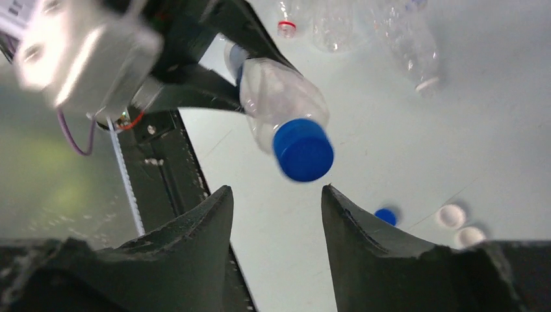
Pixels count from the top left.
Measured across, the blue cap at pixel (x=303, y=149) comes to 26 mm.
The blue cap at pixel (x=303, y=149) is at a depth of 137 mm.
